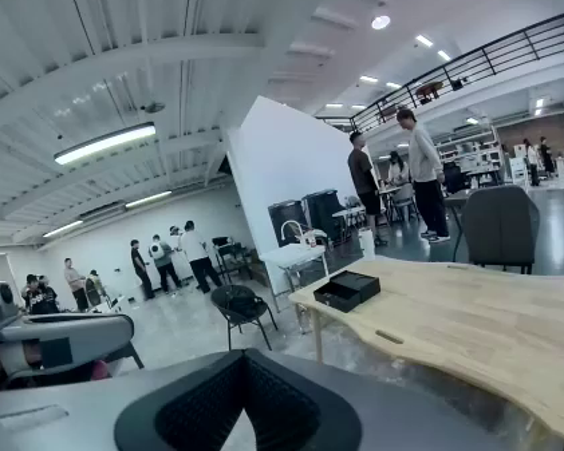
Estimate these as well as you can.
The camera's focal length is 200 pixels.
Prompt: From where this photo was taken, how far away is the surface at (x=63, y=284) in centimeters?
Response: 341 cm

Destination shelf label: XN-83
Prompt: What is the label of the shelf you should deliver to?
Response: The destination shelf label is XN-83.

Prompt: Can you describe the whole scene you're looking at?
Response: You're in a large, bright workshop-like room with white walls, a ribbed ceiling and long strip lights. A pale wooden table with a black open box on it is nearby, with a dark chair behind it and a round black chair to its left. Several people stand in groups farther back, and a railing runs along an upper level on the right.

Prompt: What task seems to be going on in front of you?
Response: No clear task is under way at the table, though people are standing around in groups in the room behind it.

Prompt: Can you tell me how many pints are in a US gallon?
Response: Eight pints.

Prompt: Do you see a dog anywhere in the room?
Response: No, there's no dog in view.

